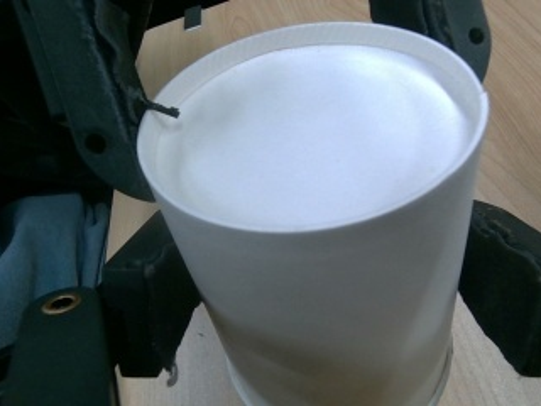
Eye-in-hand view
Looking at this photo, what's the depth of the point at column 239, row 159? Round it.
It's about 6 cm away.
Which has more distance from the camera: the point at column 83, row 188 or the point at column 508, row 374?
I think the point at column 83, row 188.
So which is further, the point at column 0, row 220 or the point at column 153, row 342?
My answer is the point at column 0, row 220.
